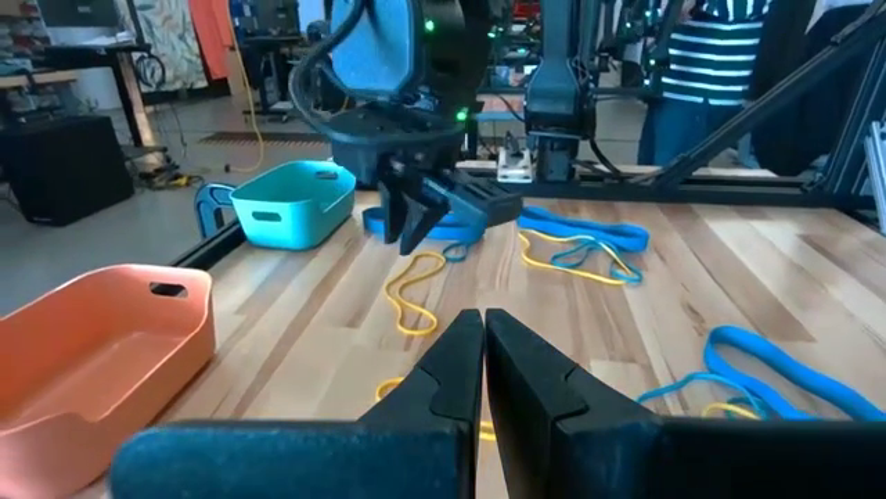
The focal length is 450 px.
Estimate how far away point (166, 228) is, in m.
2.719
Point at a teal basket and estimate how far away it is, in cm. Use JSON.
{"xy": [294, 207], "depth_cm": 45.4}
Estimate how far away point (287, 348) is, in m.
0.339
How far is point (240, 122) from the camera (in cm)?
502.5
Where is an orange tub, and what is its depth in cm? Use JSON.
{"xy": [108, 344], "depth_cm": 33.2}
